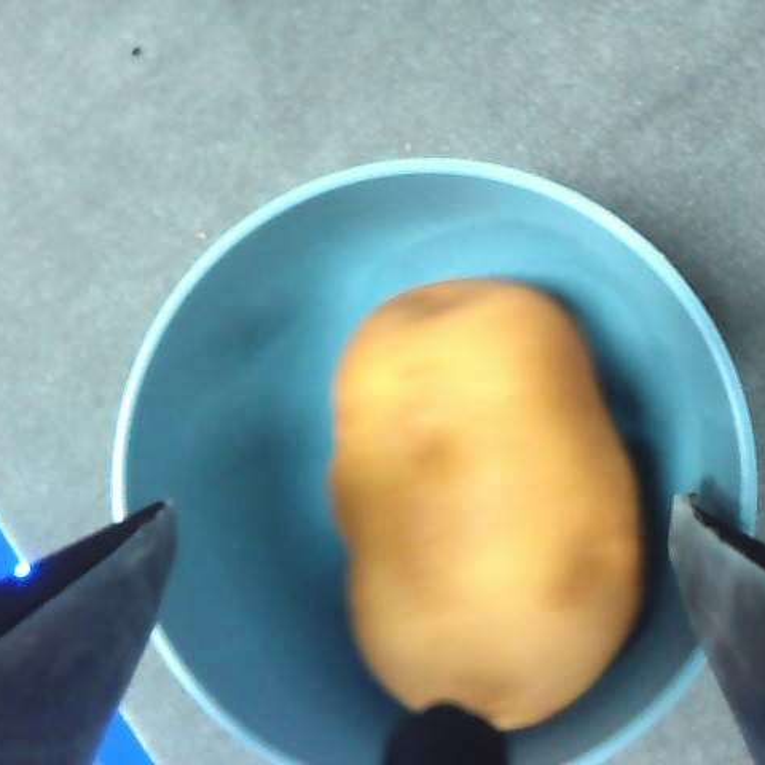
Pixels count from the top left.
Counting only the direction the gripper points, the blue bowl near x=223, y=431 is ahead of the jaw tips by 3.6 centimeters.
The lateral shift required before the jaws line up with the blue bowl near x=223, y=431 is 4.9 centimeters to the left.
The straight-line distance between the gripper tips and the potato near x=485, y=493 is 1.1 centimeters.
